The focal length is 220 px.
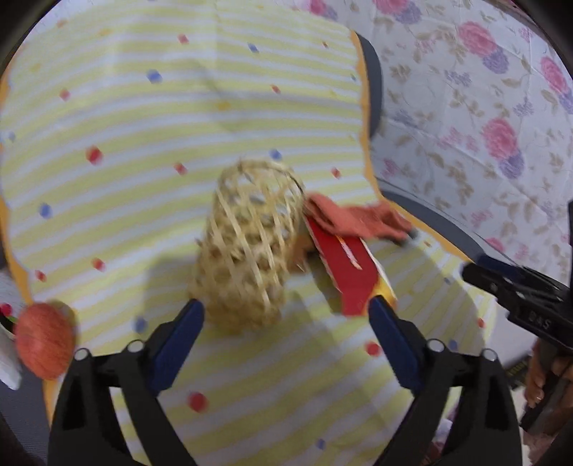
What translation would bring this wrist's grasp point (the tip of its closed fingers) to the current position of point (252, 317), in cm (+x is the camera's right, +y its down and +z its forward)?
(-2.2, 1.5, 1.1)

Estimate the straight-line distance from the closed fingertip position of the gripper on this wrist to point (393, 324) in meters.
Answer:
0.067

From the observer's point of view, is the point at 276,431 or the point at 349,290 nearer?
the point at 276,431

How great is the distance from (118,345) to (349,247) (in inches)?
10.18

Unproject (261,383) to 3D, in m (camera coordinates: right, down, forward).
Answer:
(-0.017, 0.101, 0.135)

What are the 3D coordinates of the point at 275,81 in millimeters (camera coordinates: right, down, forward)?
(-12, -211, 234)

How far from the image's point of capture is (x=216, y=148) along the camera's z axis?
0.227 meters

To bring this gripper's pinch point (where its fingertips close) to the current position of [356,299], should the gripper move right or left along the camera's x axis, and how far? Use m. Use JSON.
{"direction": "right", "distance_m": 0.063}

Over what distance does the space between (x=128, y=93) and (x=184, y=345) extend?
221 mm

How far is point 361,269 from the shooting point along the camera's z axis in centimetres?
21.6

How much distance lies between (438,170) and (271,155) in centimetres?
47.0

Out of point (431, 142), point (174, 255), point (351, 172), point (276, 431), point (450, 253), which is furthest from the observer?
point (431, 142)

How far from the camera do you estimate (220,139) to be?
227mm

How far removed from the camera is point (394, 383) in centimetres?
13.5

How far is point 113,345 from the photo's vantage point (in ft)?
0.457

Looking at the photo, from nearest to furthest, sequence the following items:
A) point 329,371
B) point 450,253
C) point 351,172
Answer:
1. point 329,371
2. point 450,253
3. point 351,172

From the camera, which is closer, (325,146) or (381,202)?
(325,146)

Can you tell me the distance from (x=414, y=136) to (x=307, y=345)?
57.4 cm

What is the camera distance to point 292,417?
0.113 meters

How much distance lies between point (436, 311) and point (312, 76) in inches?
13.99

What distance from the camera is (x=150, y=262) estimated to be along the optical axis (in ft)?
0.684

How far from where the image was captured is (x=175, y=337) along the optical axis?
0.077 metres

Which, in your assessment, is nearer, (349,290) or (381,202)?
(349,290)

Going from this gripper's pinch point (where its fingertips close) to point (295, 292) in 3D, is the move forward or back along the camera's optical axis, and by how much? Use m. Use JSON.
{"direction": "forward", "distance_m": 0.074}

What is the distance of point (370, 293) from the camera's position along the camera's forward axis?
192 mm

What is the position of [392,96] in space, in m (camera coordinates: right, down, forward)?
(0.285, -0.387, 0.445)

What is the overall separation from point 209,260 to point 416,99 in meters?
0.604
